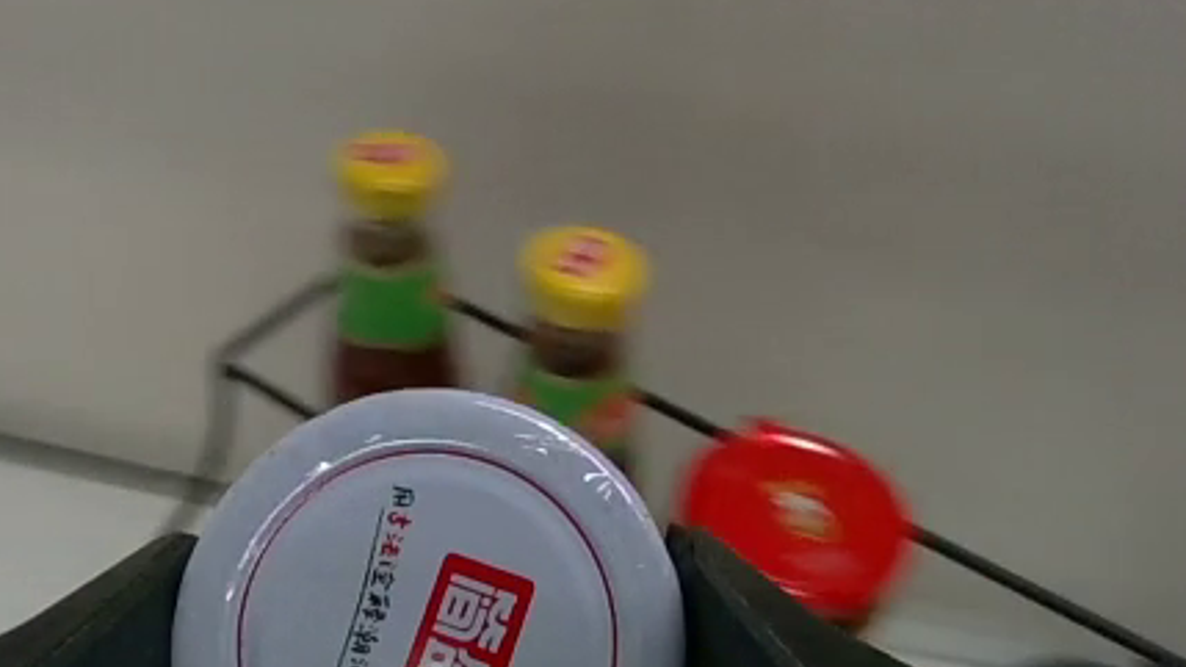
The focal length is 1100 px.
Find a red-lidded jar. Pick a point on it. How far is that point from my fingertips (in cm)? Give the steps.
Where the fingertips would meet: at (437, 553), depth ≈ 14.9 cm
Red-lidded jar: at (792, 499), depth ≈ 30.8 cm
Forward = object depth − fingertip depth = 30.8 − 14.9 = 15.9 cm
Right of the fingertips ≈ 9.4 cm
Down from the fingertips ≈ 0.5 cm
Total distance = √(forward² + right² + down²) = √(15.9² + 9.4² + 0.5²) = 18.5 cm
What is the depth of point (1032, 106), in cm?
42.1
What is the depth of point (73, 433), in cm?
69.4
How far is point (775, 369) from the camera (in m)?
0.532
